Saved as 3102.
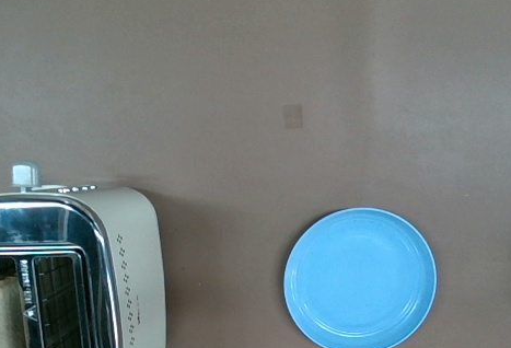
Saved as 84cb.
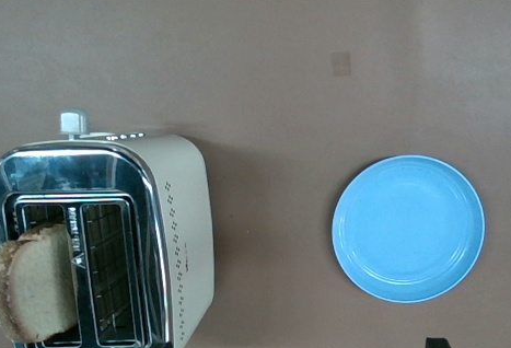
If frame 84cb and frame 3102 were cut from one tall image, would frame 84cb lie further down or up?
Down.
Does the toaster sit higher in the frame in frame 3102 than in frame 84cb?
No.
